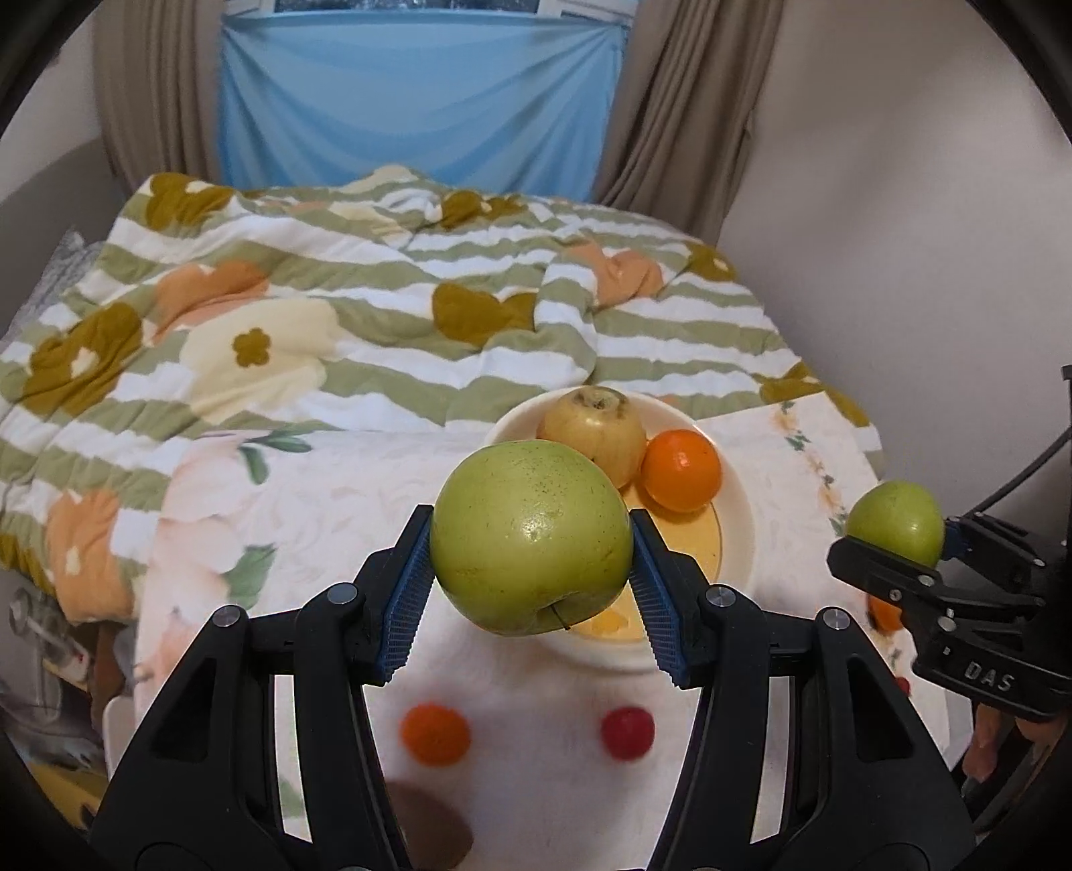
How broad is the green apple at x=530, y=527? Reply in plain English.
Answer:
Somewhere near 2.0 inches.
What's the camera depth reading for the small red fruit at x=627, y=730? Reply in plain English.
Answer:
Depth: 6.4 inches.
